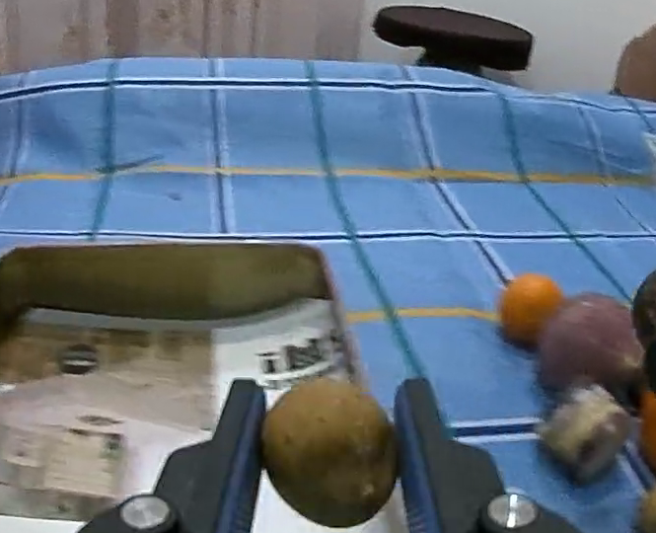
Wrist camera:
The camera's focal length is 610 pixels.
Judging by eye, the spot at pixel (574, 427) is 21.5 cm from the camera.
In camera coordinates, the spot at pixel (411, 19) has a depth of 207.6 cm.
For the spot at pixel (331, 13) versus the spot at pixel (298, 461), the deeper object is the spot at pixel (331, 13).
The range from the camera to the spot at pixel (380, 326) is 29.5 cm.
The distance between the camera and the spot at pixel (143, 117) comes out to 41.9 cm.
